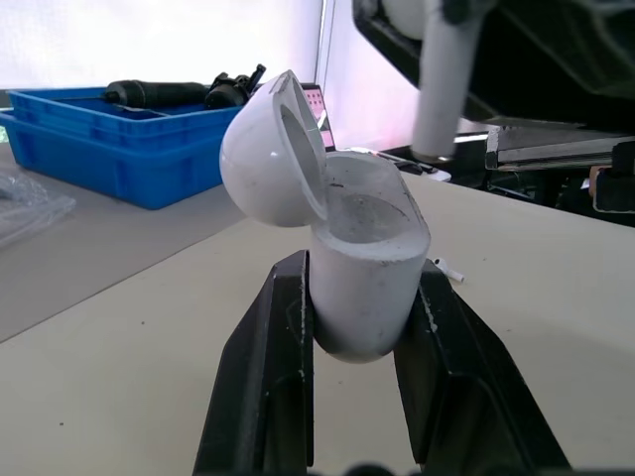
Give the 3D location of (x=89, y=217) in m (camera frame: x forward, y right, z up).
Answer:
(0.348, -0.206, 0.019)

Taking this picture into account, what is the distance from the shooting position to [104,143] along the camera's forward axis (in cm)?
36.1

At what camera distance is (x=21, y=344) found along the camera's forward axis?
8.06 inches

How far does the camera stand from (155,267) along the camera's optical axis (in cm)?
28.9

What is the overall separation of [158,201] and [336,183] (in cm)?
33.5

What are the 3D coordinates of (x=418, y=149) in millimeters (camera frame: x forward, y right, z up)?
(78, 20, 18)

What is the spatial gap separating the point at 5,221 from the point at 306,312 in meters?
0.32

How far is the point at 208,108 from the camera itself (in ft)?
1.66

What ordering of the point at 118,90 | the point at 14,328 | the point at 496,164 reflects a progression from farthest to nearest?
the point at 118,90, the point at 14,328, the point at 496,164

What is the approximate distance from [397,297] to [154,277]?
9.85 inches

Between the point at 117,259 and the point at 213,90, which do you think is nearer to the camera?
the point at 117,259

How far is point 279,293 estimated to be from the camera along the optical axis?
0.07 m

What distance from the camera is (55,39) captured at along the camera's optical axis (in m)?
0.64

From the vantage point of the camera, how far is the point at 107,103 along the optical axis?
0.47 m

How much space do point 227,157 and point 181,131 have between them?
1.176 feet

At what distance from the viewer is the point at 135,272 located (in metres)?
0.28

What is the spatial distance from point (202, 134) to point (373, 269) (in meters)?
0.39

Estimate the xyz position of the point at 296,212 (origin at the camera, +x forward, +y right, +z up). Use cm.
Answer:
(6.1, -0.4, 0.4)

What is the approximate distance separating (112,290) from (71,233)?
0.323 ft

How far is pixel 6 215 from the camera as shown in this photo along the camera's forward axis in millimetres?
290

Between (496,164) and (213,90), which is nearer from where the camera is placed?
(496,164)

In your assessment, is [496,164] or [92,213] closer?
[496,164]

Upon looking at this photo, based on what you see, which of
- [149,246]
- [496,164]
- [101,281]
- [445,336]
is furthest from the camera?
[149,246]
